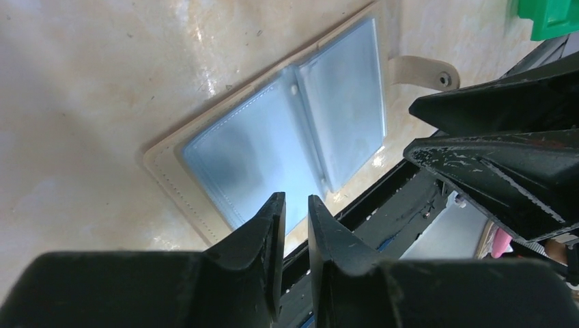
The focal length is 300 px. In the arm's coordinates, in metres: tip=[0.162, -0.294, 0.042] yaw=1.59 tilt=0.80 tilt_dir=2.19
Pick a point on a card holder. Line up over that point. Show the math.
Card holder: at (273, 146)
Going straight down, the gripper lands at: (264, 183)
Offset right in the image: about 0.006 m
Offset up in the image: about 0.021 m
Image right, in the arm's axes = (cos(yaw), sin(yaw)) = (cos(1.59), sin(1.59)) = (-0.019, 1.000)
Image up, in the arm's axes = (-sin(yaw), cos(yaw)) = (-1.000, -0.019)
Move = offset right * image right + offset up * image up = 0.006 * (-0.019, 1.000) + 0.021 * (-1.000, -0.019) = (-0.021, 0.006) m
Target = tip + move = (0.162, -0.294) + (-0.021, 0.006) = (0.141, -0.288) m
Distance to move = sqrt((-0.021)^2 + 0.006^2) = 0.022 m
Lined up before moving (within 0.02 m)? 0.022 >= 0.02, so no
